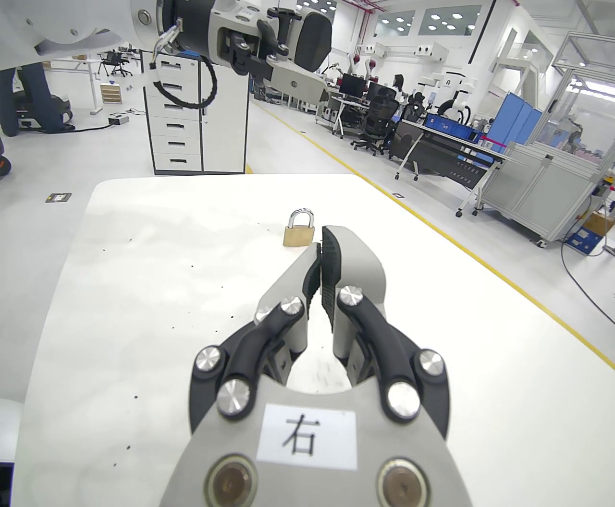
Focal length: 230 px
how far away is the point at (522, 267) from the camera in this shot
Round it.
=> 6ft
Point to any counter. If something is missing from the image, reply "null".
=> (143, 269)
